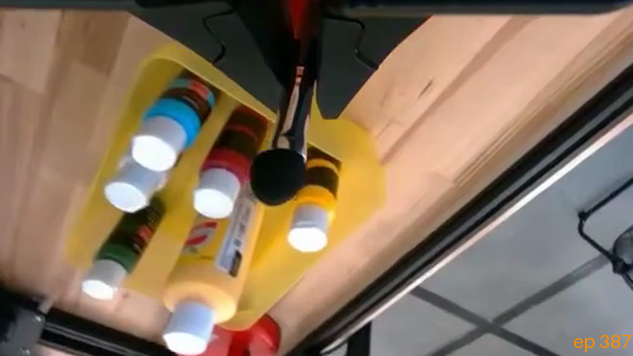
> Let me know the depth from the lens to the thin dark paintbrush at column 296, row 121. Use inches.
3 inches.
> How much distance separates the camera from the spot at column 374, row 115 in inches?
13 inches.
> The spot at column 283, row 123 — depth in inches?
3 inches.
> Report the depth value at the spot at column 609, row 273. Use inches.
64 inches.
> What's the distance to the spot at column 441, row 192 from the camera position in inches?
15 inches.
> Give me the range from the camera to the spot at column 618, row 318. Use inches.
71 inches.
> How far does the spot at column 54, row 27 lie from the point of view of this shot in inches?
12 inches.
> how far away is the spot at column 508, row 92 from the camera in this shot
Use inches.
12 inches.
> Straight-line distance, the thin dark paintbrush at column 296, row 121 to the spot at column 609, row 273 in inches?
79 inches.
